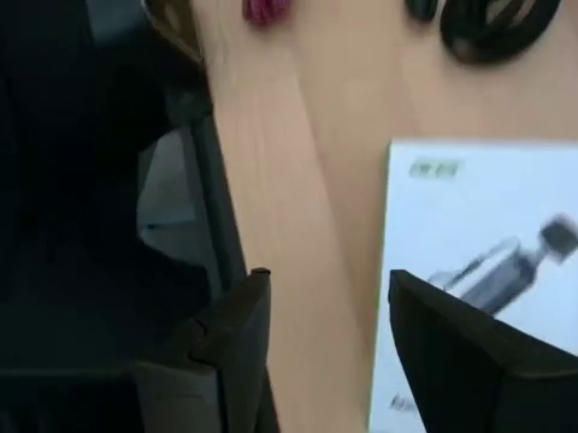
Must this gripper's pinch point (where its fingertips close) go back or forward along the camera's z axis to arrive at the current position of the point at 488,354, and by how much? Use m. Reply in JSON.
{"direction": "back", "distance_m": 0.049}

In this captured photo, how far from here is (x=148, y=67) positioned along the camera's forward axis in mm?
166

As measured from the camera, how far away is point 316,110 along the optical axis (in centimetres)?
18.3

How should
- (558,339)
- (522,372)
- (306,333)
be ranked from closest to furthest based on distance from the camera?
(522,372), (558,339), (306,333)

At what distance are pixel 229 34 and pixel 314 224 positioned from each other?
4.23 inches

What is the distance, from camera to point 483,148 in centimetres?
15.7

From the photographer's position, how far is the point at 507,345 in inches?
2.47

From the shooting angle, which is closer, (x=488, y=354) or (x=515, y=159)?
(x=488, y=354)

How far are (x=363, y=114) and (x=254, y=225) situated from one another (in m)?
0.07

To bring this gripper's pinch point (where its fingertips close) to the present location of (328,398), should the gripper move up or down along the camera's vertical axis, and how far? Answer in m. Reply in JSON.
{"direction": "down", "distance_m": 0.060}

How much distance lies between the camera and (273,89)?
18.9 cm

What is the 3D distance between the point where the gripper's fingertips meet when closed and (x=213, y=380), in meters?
0.06

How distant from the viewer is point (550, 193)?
0.15 meters

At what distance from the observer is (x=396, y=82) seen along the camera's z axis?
0.575ft

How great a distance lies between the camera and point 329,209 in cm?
17.7

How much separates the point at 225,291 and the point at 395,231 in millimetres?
84

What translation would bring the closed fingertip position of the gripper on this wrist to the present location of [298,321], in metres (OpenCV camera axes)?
(-0.007, 0.028, 0.066)

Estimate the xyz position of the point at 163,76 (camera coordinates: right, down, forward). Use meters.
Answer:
(-0.057, -0.063, 0.175)

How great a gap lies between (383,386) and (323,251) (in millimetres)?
61

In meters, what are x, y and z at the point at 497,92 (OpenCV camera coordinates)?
(0.088, -0.052, 0.162)

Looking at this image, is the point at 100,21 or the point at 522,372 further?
the point at 100,21

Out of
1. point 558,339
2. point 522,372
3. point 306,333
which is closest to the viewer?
point 522,372

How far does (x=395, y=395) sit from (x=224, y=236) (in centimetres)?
10.3

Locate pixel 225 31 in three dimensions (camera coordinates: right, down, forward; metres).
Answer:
(-0.032, -0.095, 0.199)

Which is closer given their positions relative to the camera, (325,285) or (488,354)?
(488,354)

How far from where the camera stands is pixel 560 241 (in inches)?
5.76
